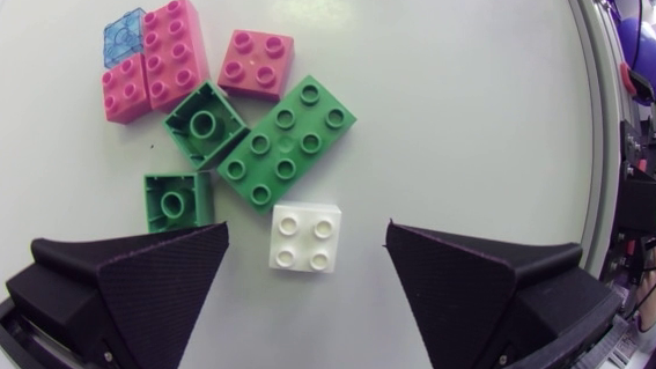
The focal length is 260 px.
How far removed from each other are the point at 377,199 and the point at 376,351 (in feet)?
0.347

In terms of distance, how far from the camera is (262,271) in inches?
5.48

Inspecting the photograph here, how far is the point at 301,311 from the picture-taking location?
143 mm

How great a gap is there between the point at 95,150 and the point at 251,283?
0.136 meters

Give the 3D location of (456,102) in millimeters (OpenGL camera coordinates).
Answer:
(79, 48, -141)

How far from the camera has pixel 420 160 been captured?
0.142 metres

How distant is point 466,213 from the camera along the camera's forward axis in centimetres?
14.8

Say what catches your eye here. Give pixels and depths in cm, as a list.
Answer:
- blue brick (124, 37): 10.2 cm
- small green brick (178, 200): 11.8 cm
- long green brick (288, 144): 11.5 cm
- small white brick (307, 238): 12.0 cm
- square green brick (204, 124): 11.4 cm

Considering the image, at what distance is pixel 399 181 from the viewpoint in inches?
5.57

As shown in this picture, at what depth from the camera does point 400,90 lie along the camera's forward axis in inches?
5.41

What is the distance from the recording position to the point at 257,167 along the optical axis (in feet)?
0.377

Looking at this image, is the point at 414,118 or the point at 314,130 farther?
the point at 414,118

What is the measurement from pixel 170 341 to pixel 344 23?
171 millimetres

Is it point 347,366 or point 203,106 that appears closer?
point 203,106

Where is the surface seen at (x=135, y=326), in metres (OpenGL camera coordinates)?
(-0.048, -0.039, -0.047)

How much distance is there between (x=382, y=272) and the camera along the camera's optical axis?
14.5cm

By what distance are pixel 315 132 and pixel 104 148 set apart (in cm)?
13.8
